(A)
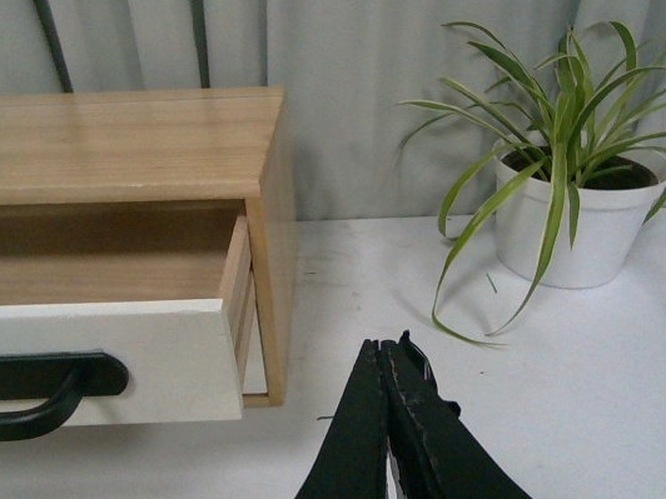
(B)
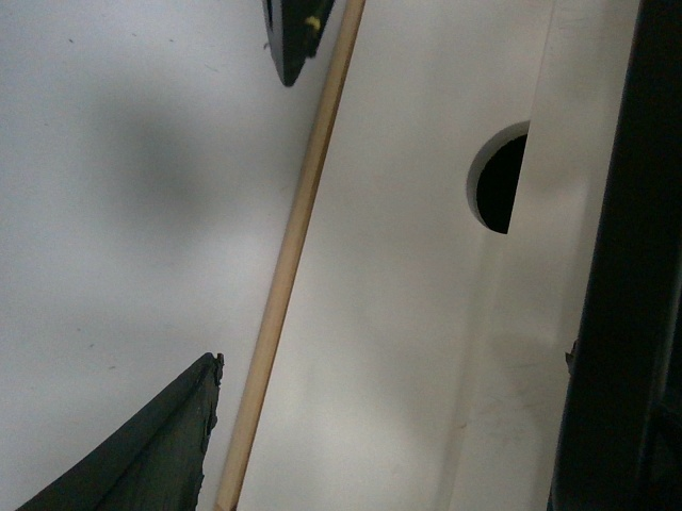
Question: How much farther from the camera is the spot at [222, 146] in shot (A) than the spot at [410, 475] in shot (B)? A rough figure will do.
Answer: 23 cm.

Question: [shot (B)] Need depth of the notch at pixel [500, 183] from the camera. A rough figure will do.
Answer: Around 15 cm.

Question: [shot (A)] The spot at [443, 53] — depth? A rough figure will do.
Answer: Around 58 cm.

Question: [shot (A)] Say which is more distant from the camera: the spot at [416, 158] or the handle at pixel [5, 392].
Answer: The spot at [416, 158].

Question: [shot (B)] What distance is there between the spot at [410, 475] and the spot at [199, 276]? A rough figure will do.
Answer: Around 12 cm.

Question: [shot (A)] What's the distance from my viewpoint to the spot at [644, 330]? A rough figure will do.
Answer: Around 51 cm.

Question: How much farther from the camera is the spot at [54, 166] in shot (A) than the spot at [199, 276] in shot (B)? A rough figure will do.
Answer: 15 cm.

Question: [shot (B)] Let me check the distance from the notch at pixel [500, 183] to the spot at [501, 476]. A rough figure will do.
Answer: Around 9 cm.

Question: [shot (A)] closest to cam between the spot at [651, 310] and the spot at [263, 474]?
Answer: The spot at [263, 474].

